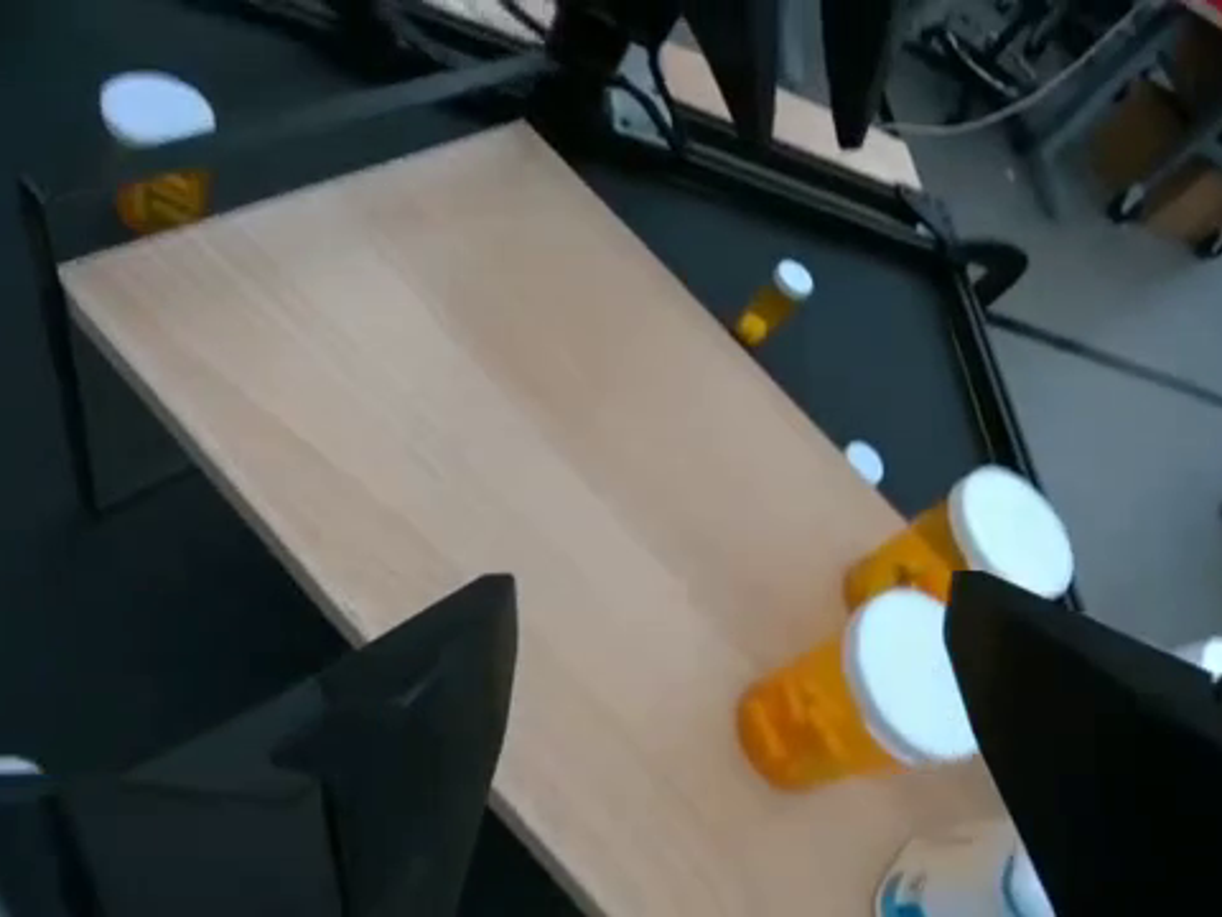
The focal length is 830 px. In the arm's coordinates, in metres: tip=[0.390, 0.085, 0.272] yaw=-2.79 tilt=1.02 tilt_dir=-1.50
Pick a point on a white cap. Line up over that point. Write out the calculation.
White cap: pixel (1011, 536)
Where the gripper would land: (473, 805)
Gap right in the picture ≈ 0.145 m
Gap up in the picture ≈ 0.081 m
Picture right, in the arm's axes = (cos(yaw), sin(yaw)) = (cos(-2.79), sin(-2.79)) = (-0.939, -0.344)
Picture up, in the arm's axes = (-sin(yaw), cos(yaw)) = (0.344, -0.939)
Move = gap right × picture right + gap up × picture up = 0.145 × (-0.939, -0.344) + 0.081 × (0.344, -0.939) = (-0.108, -0.126) m
Goal = tip + move = (0.390, 0.085) + (-0.108, -0.126) = (0.282, -0.041) m
Distance to move = √((-0.108)² + (-0.126)²) = 0.166 m
Lined up to begin with (within 0.02 m)? 0.166 ≥ 0.02, so no
